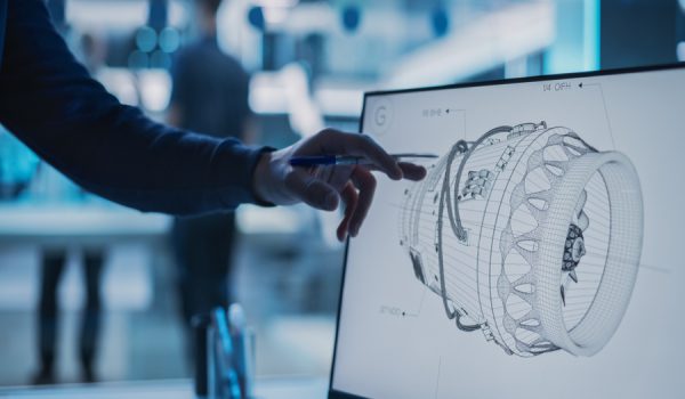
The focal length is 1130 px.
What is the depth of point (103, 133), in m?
1.713
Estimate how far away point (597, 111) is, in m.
1.415
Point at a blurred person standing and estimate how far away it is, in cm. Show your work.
Location: (59, 262)
Opposite edges: (53, 382), (90, 33)
Apparent size = √((90 - 53)² + (382 - 33)²) = 351 px
Physical size ≈ 155.0 cm
Distance from the camera = focal length × physical size / apparent size = 1130 × 155.0 / 351 = 499.0 cm
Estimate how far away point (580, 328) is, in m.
1.392
